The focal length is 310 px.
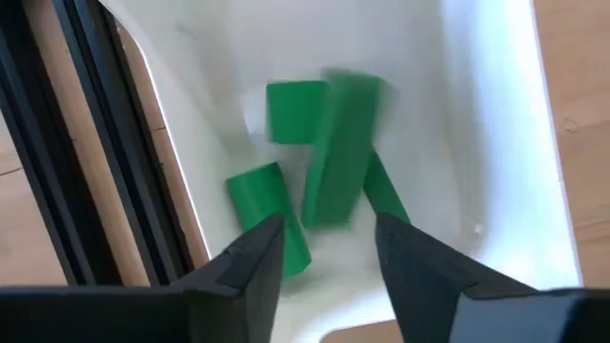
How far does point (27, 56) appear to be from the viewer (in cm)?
18.7

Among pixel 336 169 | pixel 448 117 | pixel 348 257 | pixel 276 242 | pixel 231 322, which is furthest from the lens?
pixel 348 257

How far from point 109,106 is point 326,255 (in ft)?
0.52

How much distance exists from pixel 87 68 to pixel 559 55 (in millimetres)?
263

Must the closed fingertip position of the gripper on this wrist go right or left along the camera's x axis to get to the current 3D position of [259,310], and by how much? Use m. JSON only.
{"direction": "left", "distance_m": 0.021}

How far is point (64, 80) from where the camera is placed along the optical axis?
19.4 centimetres

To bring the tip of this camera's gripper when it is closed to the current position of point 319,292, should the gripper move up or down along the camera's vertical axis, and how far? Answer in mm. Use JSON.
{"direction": "down", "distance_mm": 56}

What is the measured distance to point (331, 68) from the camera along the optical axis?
0.18 m

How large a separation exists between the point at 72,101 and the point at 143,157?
0.07 meters

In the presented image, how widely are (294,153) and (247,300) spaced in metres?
0.13

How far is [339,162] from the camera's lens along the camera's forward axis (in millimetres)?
148

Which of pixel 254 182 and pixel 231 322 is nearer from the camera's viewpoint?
pixel 231 322

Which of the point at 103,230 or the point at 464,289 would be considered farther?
the point at 103,230

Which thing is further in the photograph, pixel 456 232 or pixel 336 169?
pixel 456 232

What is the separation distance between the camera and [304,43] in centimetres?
17.5

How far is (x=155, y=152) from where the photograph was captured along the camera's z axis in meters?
0.19

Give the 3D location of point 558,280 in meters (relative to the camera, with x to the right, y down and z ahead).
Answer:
(0.089, 0.038, 0.109)

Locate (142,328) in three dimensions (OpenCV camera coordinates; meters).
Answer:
(-0.019, 0.018, 0.036)

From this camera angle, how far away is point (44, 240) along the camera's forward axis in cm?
21.2

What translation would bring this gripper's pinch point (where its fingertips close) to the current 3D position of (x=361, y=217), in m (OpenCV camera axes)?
(0.023, 0.007, 0.079)

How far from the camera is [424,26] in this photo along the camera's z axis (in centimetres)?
16.8

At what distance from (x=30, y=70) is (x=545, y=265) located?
0.29 m

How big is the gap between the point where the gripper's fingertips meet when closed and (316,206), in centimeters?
4.7

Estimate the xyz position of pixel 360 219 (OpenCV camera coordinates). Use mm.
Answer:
(33, 28, 189)

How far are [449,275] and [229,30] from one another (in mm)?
171

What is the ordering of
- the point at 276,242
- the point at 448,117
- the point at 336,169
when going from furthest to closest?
1. the point at 448,117
2. the point at 336,169
3. the point at 276,242

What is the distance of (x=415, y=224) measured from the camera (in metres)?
0.18
